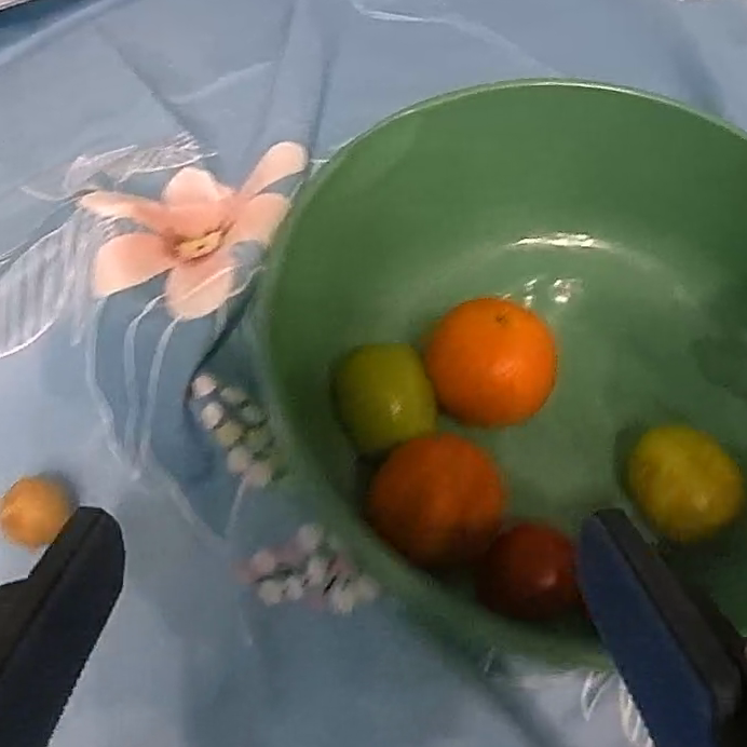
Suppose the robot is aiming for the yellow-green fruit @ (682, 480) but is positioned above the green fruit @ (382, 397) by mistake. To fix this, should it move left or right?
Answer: Right.
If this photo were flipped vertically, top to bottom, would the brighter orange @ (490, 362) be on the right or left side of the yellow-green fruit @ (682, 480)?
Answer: Left.
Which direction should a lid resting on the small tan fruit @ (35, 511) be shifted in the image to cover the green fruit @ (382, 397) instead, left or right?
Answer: Right.
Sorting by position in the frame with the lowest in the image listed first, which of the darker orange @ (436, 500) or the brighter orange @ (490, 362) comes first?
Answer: The darker orange.
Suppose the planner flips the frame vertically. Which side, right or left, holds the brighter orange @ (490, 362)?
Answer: Right.
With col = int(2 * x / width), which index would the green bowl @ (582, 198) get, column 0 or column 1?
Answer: Column 1.
